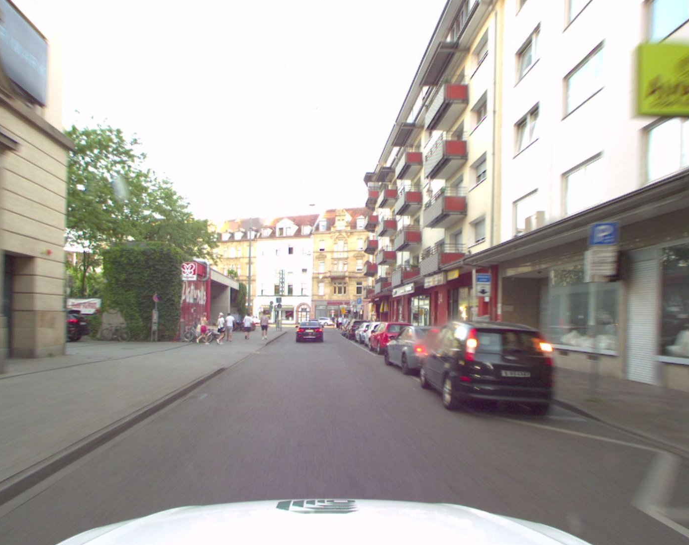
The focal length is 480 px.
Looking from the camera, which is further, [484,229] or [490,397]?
[484,229]

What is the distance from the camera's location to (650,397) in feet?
31.6

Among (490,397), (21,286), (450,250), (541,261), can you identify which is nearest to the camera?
(490,397)

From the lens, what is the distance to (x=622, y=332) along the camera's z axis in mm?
12707

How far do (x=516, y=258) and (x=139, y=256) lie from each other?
19240mm

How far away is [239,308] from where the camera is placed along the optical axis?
177ft

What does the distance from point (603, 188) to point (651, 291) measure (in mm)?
3414

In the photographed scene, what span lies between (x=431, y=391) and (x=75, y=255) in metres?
52.9

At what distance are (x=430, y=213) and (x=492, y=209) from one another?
19.8ft

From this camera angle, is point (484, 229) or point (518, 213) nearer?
point (518, 213)

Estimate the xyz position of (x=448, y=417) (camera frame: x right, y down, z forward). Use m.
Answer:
(1.61, 2.27, 7.56)

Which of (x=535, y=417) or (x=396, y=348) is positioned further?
(x=396, y=348)

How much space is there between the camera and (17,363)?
492 inches

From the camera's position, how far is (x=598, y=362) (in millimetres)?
13792

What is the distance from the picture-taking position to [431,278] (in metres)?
27.1

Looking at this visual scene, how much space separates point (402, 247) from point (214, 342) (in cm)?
1684

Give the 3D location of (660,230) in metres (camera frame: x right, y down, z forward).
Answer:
(7.08, -0.88, 11.60)

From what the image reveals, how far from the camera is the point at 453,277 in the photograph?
2351cm

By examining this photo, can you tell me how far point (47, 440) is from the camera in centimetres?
522

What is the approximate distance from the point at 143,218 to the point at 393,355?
35.4 m

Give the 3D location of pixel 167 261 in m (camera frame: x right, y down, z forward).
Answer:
(-9.85, -0.55, 26.21)

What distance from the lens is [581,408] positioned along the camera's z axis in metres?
8.94

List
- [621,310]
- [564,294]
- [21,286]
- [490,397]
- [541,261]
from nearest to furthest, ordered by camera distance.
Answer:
[490,397] → [621,310] → [21,286] → [564,294] → [541,261]
